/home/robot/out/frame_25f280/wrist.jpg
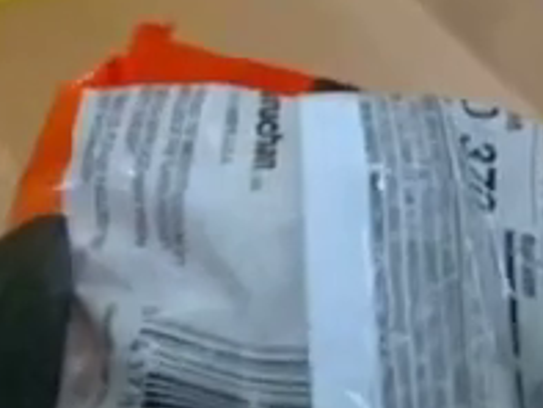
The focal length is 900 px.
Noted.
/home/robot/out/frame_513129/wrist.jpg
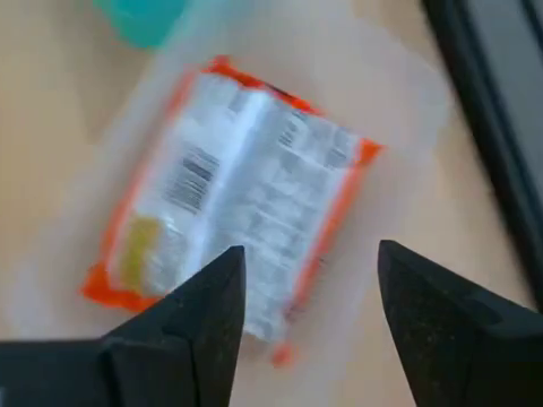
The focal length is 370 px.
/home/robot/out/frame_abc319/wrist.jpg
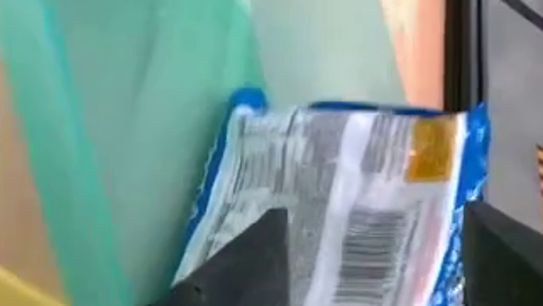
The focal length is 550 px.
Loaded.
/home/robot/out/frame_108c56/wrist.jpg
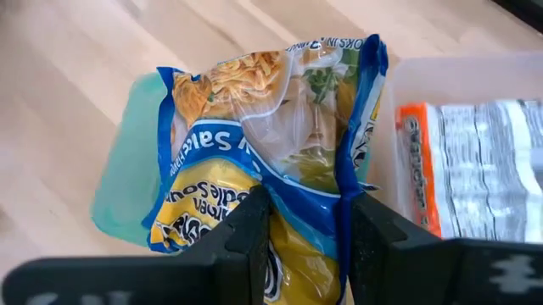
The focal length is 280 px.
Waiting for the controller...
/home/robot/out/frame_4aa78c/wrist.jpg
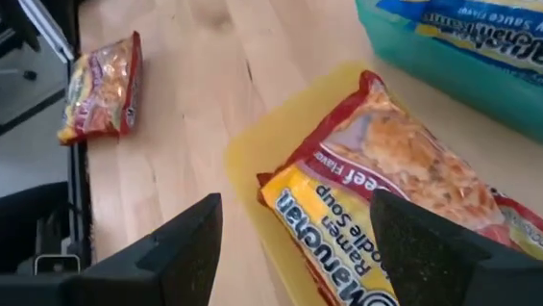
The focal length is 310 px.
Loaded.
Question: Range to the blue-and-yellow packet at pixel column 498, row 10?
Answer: 17.3 cm

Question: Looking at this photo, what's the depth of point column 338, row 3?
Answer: 31.7 cm

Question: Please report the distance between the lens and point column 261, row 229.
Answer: 27.1 cm

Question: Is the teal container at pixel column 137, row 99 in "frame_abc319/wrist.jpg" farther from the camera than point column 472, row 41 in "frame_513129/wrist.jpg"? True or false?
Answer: False

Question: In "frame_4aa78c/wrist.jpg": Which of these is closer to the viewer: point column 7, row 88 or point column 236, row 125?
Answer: Point column 236, row 125

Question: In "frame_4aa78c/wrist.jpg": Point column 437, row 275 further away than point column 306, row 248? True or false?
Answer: False

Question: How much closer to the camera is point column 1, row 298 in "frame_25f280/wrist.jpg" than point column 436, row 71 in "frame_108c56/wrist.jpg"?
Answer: 17.1 cm

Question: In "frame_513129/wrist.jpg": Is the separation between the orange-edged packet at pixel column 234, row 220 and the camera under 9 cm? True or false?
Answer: False

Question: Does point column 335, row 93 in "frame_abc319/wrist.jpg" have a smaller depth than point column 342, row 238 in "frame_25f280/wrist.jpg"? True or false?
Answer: False

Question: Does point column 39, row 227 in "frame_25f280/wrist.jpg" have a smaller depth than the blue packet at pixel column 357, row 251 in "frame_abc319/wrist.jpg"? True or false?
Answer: True

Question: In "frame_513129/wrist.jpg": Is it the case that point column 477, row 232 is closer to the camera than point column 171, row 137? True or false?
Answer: False

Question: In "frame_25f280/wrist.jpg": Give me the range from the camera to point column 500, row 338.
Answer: 10.0 cm

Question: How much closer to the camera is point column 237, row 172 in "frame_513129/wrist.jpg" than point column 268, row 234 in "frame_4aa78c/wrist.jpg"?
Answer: 9.0 cm

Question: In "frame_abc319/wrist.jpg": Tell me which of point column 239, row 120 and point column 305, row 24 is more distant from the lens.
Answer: Point column 305, row 24

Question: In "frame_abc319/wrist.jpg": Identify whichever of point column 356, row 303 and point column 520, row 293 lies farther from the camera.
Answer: Point column 356, row 303

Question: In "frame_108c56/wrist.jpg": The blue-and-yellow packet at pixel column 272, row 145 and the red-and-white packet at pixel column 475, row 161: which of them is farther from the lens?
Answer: The red-and-white packet

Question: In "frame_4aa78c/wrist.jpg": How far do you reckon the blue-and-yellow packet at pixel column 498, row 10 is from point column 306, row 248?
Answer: 17.9 cm

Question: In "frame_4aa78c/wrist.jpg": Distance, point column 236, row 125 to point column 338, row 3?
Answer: 16.1 cm

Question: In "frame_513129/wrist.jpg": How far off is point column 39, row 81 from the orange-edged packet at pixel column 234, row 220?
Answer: 14.1 cm

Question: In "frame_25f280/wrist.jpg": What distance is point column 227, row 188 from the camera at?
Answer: 10.6 cm

